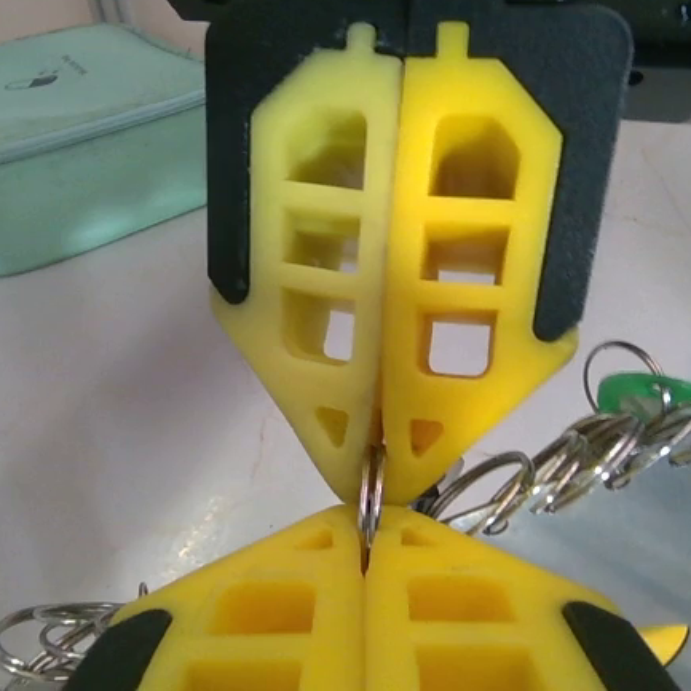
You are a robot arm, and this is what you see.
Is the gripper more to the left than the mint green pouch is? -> no
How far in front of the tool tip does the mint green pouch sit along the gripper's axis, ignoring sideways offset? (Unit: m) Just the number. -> 0.321
